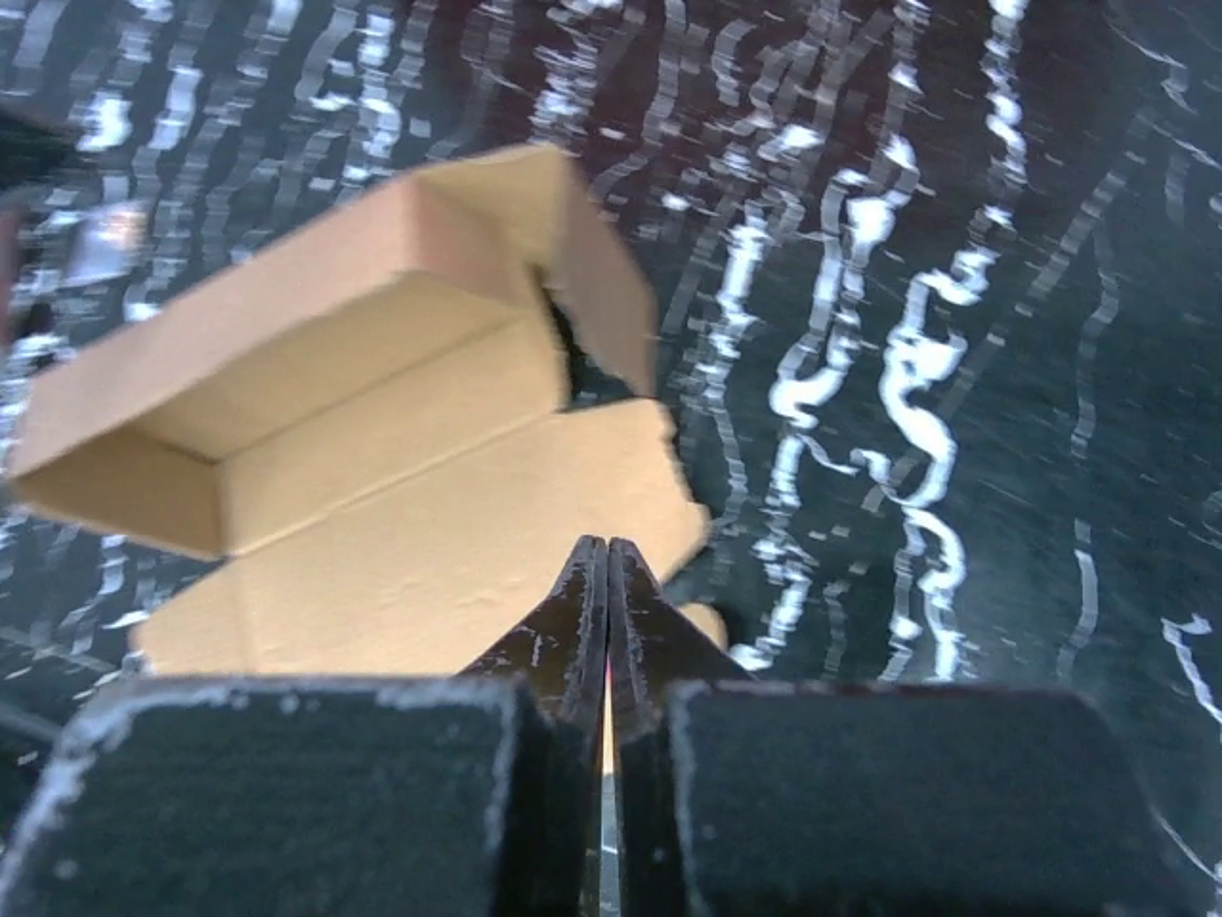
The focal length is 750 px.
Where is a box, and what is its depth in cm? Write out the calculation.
Location: (337, 419)
Edges: (159, 545), (654, 320)
Apparent span = √((654 − 159)² + (545 − 320)²) = 544 px
Actual span ≈ 22.9 cm
Distance from the camera = focal length × actual span ÷ apparent span = 750 × 22.9 ÷ 544 = 31.6 cm
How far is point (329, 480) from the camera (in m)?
0.337
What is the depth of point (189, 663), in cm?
34.0
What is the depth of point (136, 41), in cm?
44.9
